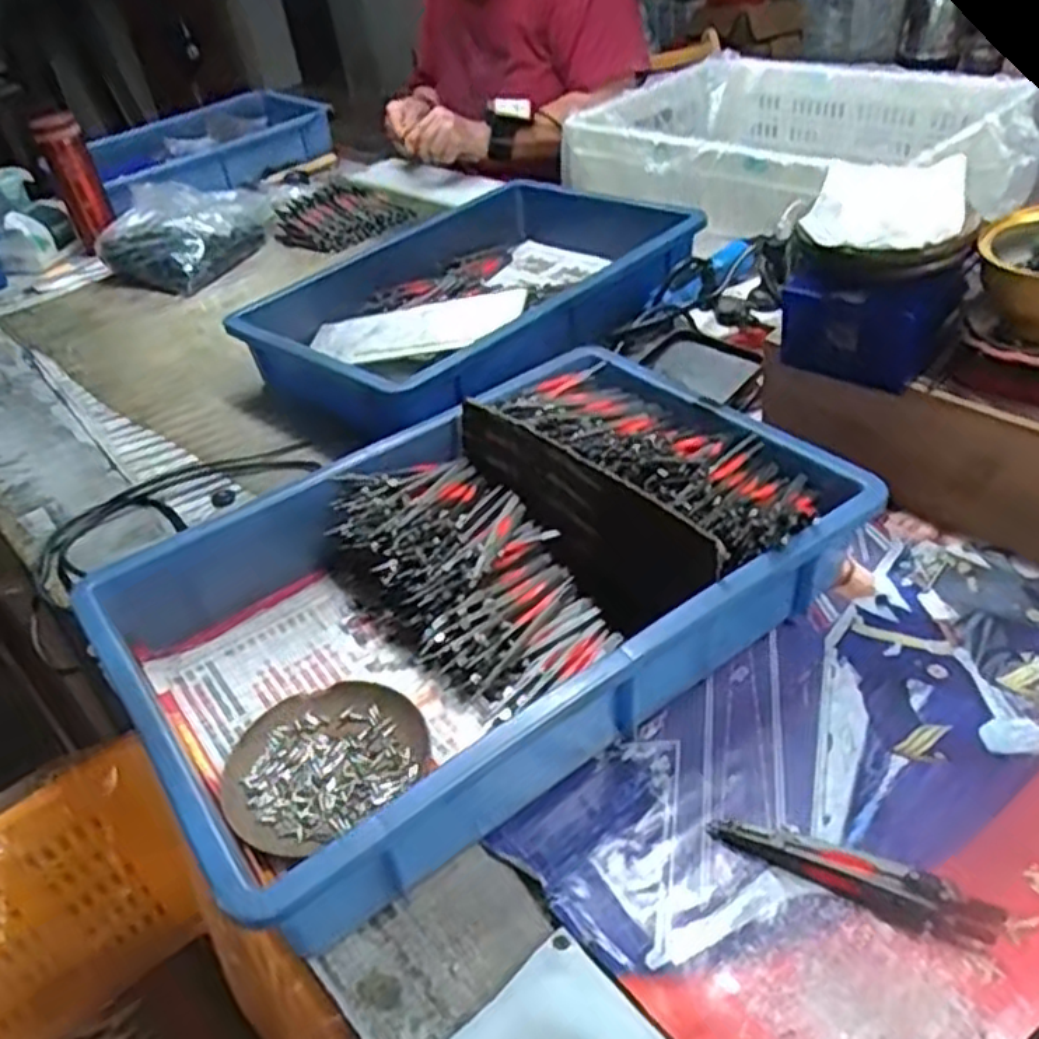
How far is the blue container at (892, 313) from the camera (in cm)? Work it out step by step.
Endpoints: (781, 291), (965, 291)
True size ≈ 12.4 cm
Apparent size = 965 - 781 = 184 px
Focal length ≈ 880 px
Distance = focal length * true size / apparent size = 880 * 12.4 / 184 = 59.3 cm
